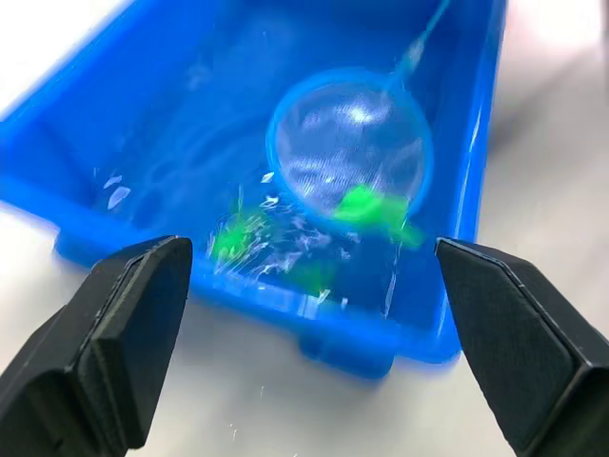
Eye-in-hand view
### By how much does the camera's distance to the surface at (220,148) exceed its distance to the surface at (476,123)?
5.6 cm

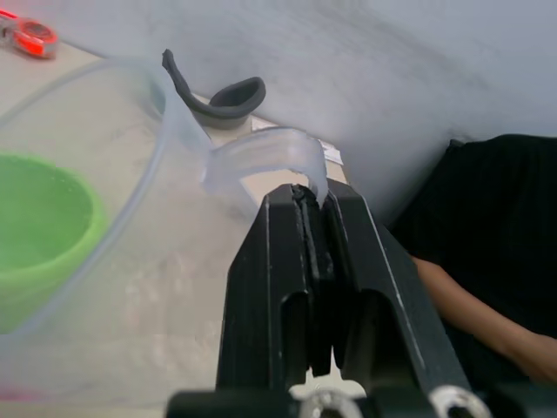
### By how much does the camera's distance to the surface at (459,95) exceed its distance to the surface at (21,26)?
25.6 cm

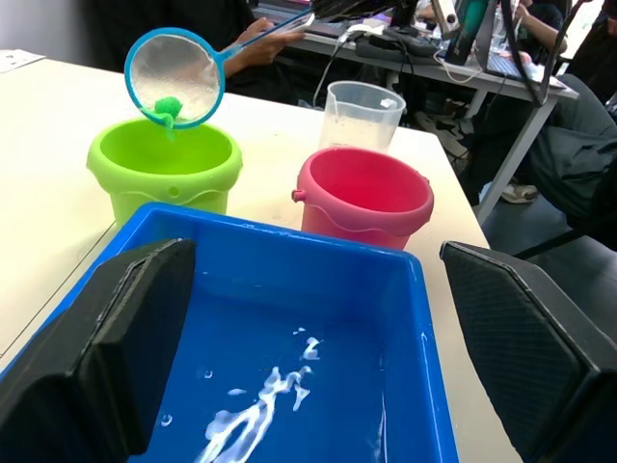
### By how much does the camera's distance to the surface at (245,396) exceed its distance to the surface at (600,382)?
17.5 cm

